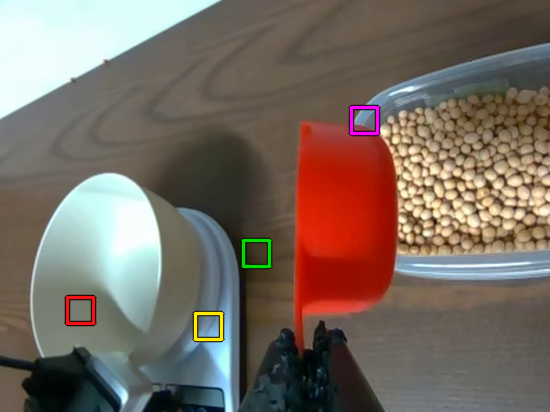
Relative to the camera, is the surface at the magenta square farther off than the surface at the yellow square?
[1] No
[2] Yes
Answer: [1]
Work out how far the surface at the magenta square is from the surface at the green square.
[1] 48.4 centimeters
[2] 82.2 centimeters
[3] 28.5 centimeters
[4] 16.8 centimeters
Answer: [4]
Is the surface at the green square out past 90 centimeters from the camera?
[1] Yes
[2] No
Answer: [2]
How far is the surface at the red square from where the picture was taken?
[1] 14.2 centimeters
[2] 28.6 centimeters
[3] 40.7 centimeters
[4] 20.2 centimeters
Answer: [3]
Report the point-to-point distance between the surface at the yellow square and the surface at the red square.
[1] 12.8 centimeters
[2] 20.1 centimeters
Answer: [1]
